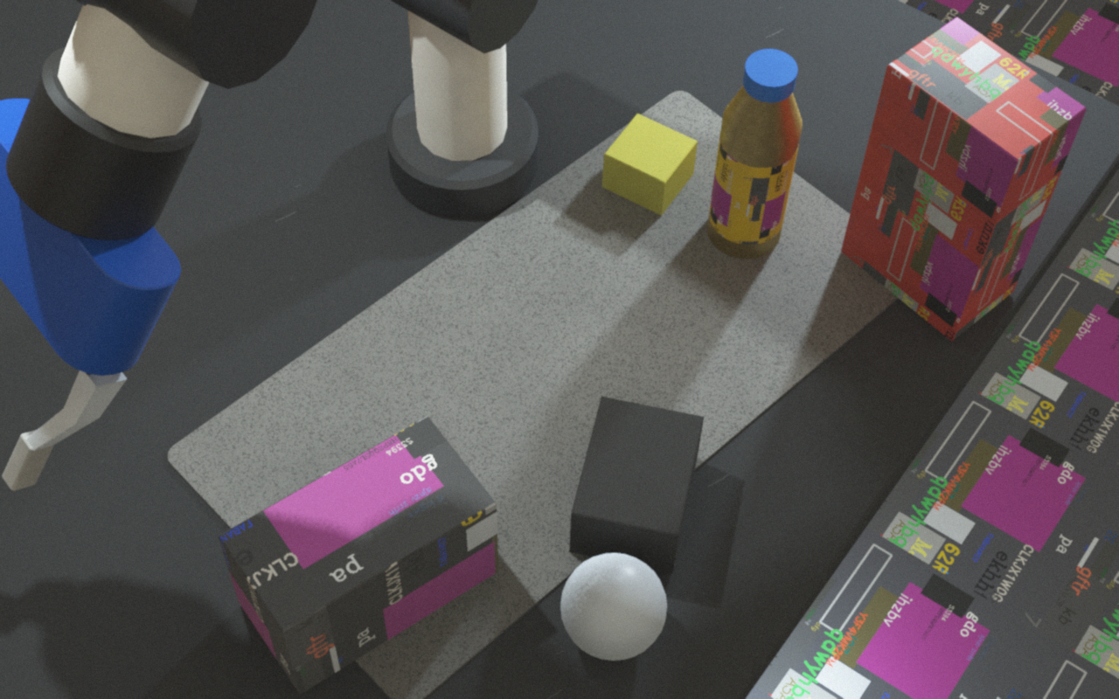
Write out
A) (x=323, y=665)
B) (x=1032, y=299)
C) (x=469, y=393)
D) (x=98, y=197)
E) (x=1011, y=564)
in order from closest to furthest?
(x=98, y=197)
(x=323, y=665)
(x=469, y=393)
(x=1011, y=564)
(x=1032, y=299)

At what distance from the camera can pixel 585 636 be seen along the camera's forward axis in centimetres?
86.8

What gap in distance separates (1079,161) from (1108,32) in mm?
1215

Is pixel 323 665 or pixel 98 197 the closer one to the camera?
pixel 98 197

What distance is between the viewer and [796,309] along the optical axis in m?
1.04

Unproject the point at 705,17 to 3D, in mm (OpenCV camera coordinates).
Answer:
(104, -237, 1185)

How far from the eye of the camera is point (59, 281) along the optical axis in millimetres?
721

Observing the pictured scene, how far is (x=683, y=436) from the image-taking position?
92.8 cm

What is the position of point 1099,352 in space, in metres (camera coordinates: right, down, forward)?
(0.625, 0.004, 1.925)

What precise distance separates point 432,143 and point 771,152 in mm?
220

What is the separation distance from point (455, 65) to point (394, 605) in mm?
325

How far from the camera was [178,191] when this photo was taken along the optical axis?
42.72 inches

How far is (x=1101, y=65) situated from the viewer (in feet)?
7.19

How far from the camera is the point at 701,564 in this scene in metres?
0.94

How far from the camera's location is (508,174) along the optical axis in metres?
1.06

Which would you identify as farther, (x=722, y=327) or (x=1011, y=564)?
(x=1011, y=564)

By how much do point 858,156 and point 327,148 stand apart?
355 mm
